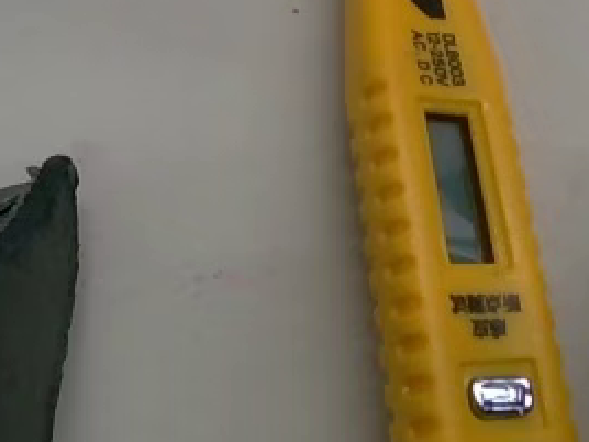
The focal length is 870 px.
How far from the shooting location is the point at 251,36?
0.345 ft

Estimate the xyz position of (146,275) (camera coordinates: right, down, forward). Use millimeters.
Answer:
(-16, 6, 97)

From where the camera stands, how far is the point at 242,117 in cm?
10.2

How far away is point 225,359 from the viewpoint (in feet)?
0.306

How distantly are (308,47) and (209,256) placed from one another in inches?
1.11

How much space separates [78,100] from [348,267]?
0.038 metres

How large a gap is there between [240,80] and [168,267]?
0.079 ft

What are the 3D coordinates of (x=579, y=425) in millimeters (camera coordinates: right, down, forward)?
(30, 21, 91)

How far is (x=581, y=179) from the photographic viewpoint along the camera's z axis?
101 mm

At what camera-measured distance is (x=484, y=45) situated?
0.320ft

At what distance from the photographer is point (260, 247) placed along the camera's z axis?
9.7 cm

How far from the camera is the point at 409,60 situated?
94 millimetres

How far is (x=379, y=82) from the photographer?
0.093m

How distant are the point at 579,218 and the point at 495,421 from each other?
0.029 metres

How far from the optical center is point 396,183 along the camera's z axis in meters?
0.090

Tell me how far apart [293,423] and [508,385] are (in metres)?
0.022

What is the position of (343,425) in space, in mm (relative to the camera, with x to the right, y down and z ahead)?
(5, 21, 90)

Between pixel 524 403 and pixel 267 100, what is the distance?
0.148ft
